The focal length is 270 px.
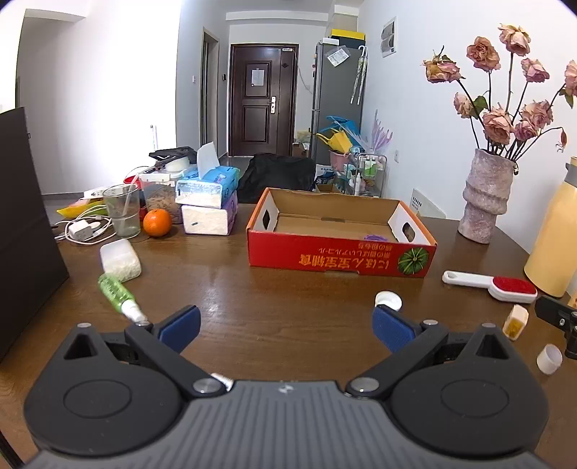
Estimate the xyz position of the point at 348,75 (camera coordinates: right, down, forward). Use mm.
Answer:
(678, -1841, 2560)

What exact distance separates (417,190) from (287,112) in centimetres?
351.5

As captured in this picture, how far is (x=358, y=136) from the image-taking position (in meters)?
2.233

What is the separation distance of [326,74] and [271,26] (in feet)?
6.972

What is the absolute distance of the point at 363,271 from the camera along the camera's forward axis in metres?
0.450

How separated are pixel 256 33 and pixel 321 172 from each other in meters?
2.984

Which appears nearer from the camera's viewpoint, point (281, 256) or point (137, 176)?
point (281, 256)

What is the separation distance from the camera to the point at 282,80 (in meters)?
4.061

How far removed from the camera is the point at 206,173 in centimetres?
52.0

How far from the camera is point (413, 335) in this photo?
9.5cm

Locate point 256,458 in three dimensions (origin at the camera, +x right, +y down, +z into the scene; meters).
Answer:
(-0.006, 0.039, 0.037)

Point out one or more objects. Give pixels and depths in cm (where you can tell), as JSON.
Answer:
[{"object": "red cardboard box", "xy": [339, 252], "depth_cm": 43.4}, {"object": "green spray bottle", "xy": [117, 294], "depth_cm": 32.8}, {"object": "white-handled red lint brush", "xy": [490, 284], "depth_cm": 39.9}, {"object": "white container", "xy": [120, 260], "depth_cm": 38.9}, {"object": "white bottle cap", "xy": [388, 299]}]

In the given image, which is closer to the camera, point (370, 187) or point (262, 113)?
point (370, 187)

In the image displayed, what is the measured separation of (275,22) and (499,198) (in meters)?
4.700

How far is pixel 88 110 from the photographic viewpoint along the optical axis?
2219mm

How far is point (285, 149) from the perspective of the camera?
4.633 metres

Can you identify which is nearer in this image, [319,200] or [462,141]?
[319,200]

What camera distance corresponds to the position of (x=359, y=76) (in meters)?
2.544
